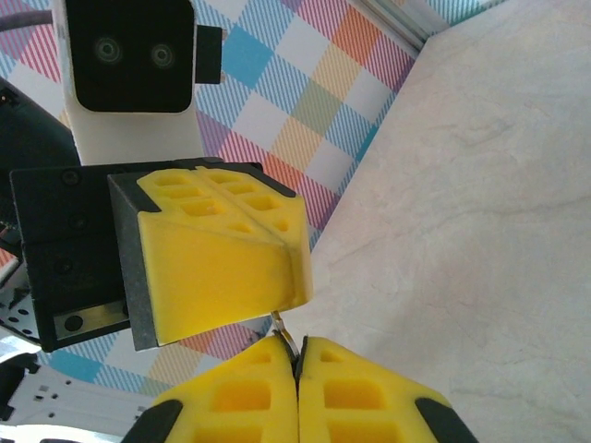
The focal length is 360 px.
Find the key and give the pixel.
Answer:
[281,334]

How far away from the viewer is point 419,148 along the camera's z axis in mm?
577

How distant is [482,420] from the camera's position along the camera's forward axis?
305 millimetres

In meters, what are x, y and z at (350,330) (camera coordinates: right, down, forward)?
(0.084, 0.153, 0.511)

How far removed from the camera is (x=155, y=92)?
139 mm

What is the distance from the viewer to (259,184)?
12.0cm

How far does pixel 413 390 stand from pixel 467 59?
0.647 meters

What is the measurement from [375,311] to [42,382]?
39.7cm

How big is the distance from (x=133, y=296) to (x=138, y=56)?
8.6cm

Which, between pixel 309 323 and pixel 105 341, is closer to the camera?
pixel 309 323

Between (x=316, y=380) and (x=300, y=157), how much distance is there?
710mm

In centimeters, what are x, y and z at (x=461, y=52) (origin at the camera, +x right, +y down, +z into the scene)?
(28.6, -28.8, 60.6)

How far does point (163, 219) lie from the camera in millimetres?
86

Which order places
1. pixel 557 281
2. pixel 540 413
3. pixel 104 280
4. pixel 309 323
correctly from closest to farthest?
pixel 104 280
pixel 540 413
pixel 557 281
pixel 309 323

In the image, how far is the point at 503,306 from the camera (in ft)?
1.099

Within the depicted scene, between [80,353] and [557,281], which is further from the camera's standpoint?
[80,353]

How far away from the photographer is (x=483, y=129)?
47.0cm

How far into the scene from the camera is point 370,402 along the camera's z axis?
0.235 feet
